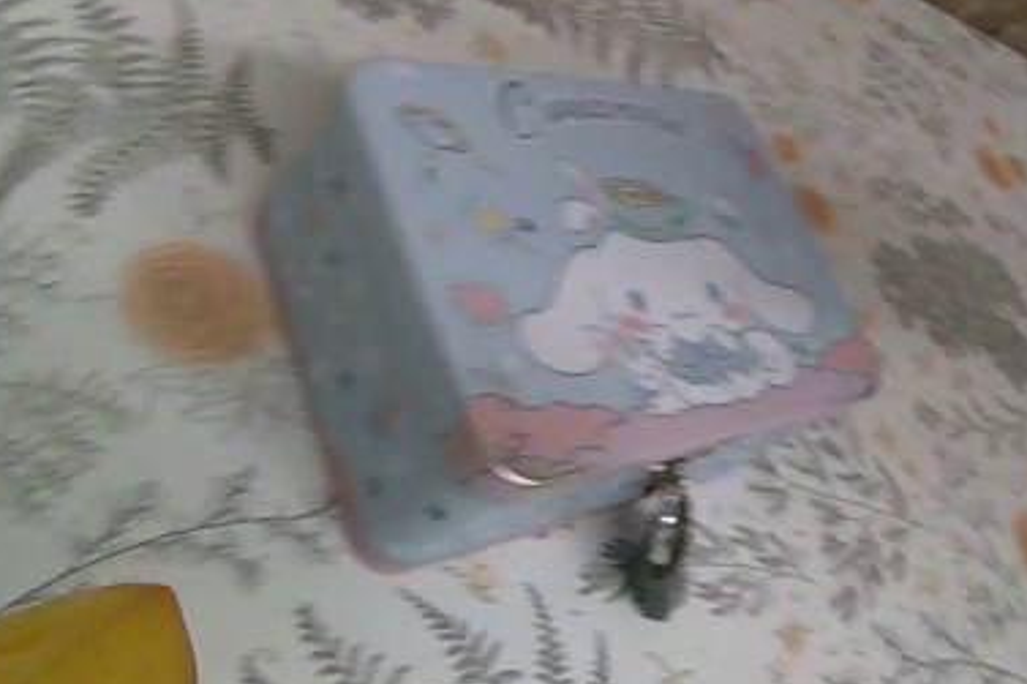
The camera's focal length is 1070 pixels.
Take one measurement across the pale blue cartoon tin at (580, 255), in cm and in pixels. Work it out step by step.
Real size: about 18.2 cm
Endpoints: (294, 347), (788, 190)
Size in the image = sqrt((788 - 294)^2 + (347 - 190)^2) = 518 px
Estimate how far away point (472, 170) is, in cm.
29.8
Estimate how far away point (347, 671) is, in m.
0.277
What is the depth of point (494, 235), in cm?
29.0
